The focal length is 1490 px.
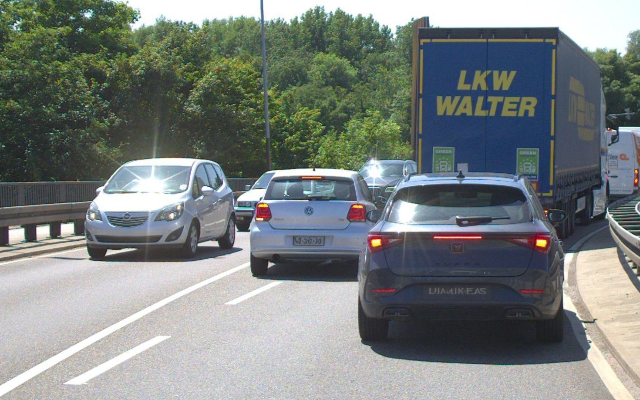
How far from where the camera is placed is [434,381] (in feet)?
35.0

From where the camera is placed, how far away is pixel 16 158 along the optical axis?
49030mm

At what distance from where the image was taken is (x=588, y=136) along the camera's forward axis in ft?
103

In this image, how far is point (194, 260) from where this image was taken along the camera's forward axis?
2331 centimetres

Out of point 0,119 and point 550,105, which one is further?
point 0,119

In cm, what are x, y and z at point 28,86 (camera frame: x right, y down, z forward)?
(-981, -380, 5030)

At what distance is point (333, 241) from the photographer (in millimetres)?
19612

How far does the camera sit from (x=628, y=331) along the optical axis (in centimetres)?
1320

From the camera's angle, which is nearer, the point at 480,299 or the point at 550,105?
the point at 480,299

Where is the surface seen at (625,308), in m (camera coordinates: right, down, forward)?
(3.12, 1.10, 15.20)

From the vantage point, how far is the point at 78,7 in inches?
2173

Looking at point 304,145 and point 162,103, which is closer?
point 162,103

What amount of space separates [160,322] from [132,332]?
0.94 metres

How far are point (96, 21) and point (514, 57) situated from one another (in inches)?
1143

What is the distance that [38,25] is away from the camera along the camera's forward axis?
53704 mm

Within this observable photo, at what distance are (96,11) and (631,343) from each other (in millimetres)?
46494

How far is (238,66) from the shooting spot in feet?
172

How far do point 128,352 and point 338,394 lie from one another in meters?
2.72

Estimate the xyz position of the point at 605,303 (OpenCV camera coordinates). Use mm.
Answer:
(3079, 1107, 16051)

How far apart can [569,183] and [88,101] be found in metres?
27.1

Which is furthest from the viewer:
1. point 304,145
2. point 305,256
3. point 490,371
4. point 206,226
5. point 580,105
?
point 304,145

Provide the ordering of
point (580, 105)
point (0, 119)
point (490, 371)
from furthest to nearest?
1. point (0, 119)
2. point (580, 105)
3. point (490, 371)

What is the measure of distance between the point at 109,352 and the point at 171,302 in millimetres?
4102
